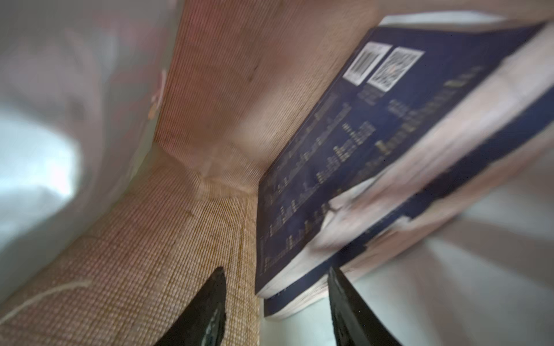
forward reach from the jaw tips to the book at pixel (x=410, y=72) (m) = 0.053
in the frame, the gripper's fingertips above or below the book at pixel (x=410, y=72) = below
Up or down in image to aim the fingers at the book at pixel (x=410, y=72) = up
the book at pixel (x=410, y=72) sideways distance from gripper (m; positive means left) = -0.073
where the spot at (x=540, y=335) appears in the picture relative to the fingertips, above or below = below
